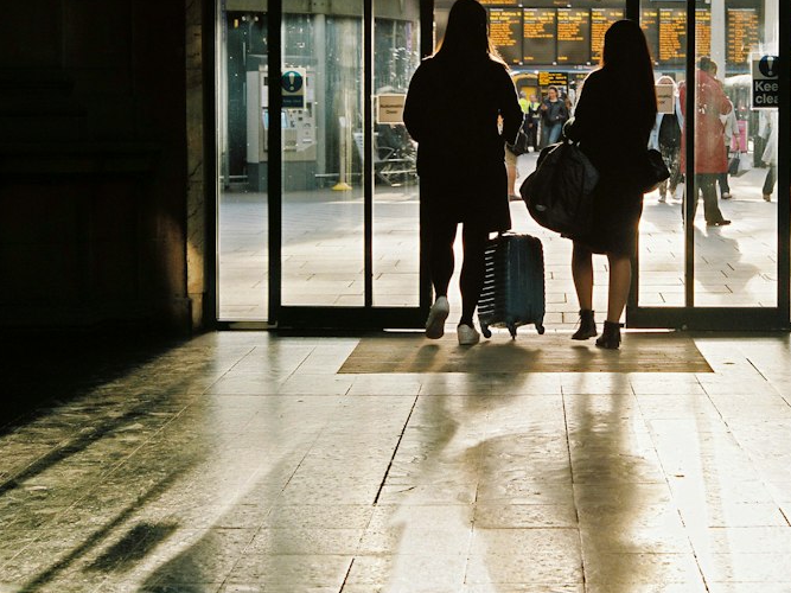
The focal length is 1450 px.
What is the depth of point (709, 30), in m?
9.047
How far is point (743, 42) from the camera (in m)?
9.055
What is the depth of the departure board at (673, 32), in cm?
907.0
